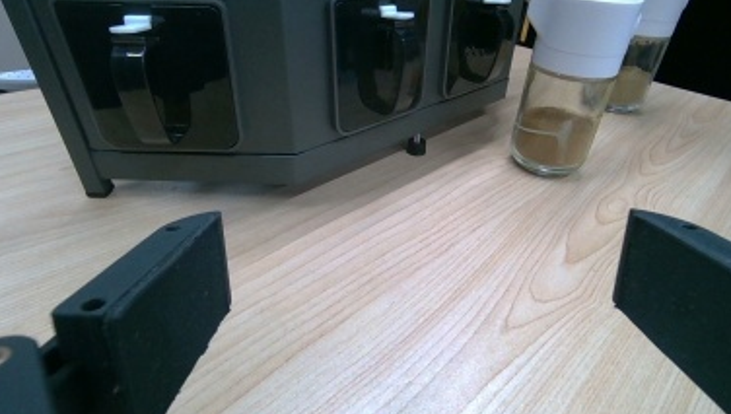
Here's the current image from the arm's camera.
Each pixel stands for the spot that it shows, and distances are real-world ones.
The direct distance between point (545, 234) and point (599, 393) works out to 121 millimeters.
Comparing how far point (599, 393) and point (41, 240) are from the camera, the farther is point (41, 240).
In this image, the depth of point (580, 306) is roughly 233 millimeters.
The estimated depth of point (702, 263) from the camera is 75 millimeters.
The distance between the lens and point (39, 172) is 324 millimeters.
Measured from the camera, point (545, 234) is 288 millimeters away.
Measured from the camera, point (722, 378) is 73 millimeters away.
